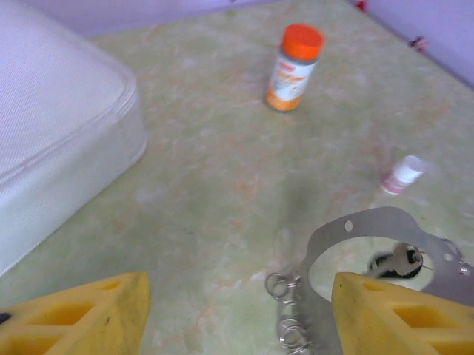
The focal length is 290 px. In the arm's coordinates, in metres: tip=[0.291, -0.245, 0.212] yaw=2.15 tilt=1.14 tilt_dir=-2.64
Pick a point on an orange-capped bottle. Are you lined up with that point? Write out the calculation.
Orange-capped bottle: at (295, 66)
Where the gripper would land if it went straight down: (203, 341)
Gap right in the picture ≈ 0.086 m
Gap up in the picture ≈ 0.298 m
Picture right, in the arm's axes = (cos(yaw), sin(yaw)) = (cos(2.15), sin(2.15)) = (-0.547, 0.837)
Picture up, in the arm's axes = (-sin(yaw), cos(yaw)) = (-0.837, -0.547)
Move = gap right × picture right + gap up × picture up = 0.086 × (-0.547, 0.837) + 0.298 × (-0.837, -0.547) = (-0.296, -0.091) m
Goal = tip + move = (0.291, -0.245) + (-0.296, -0.091) = (-0.005, -0.336) m
Length of the move = √((-0.296)² + (-0.091)²) = 0.310 m
Lined up (within 0.02 m)? 0.310 ≥ 0.02, so no
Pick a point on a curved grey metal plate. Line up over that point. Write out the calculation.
Curved grey metal plate: at (370, 225)
Where the gripper would land if it went straight down: (203, 341)
Gap right in the picture ≈ 0.080 m
Gap up in the picture ≈ 0.041 m
Picture right, in the arm's axes = (cos(yaw), sin(yaw)) = (cos(2.15), sin(2.15)) = (-0.547, 0.837)
Picture up, in the arm's axes = (-sin(yaw), cos(yaw)) = (-0.837, -0.547)
Move = gap right × picture right + gap up × picture up = 0.080 × (-0.547, 0.837) + 0.041 × (-0.837, -0.547) = (-0.078, 0.045) m
Goal = tip + move = (0.291, -0.245) + (-0.078, 0.045) = (0.213, -0.200) m
Length of the move = √((-0.078)² + 0.045²) = 0.090 m
Lined up already (within 0.02 m)? 0.090 ≥ 0.02, so no
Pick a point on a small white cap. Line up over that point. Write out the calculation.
Small white cap: at (404, 173)
Where the gripper would land if it went straight down: (203, 341)
Gap right in the picture ≈ 0.225 m
Gap up in the picture ≈ 0.180 m
Picture right, in the arm's axes = (cos(yaw), sin(yaw)) = (cos(2.15), sin(2.15)) = (-0.547, 0.837)
Picture up, in the arm's axes = (-sin(yaw), cos(yaw)) = (-0.837, -0.547)
Move = gap right × picture right + gap up × picture up = 0.225 × (-0.547, 0.837) + 0.180 × (-0.837, -0.547) = (-0.274, 0.090) m
Goal = tip + move = (0.291, -0.245) + (-0.274, 0.090) = (0.017, -0.155) m
Length of the move = √((-0.274)² + 0.090²) = 0.288 m
Lined up already (within 0.02 m)? 0.288 ≥ 0.02, so no
